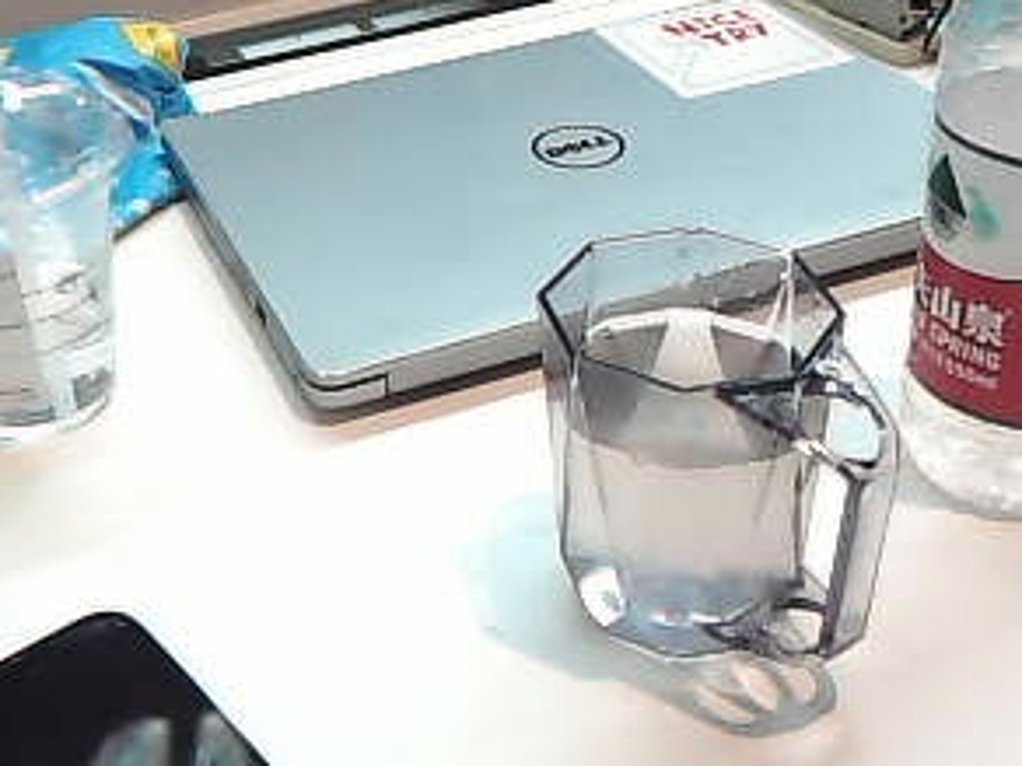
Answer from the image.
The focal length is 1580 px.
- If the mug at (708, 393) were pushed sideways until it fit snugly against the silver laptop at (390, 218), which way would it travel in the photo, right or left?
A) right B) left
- B) left
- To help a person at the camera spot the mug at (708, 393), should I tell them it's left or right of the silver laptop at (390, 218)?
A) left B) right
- B) right
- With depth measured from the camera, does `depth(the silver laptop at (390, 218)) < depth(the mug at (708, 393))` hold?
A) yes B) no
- B) no
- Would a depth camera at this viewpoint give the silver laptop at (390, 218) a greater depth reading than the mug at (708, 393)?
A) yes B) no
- A) yes
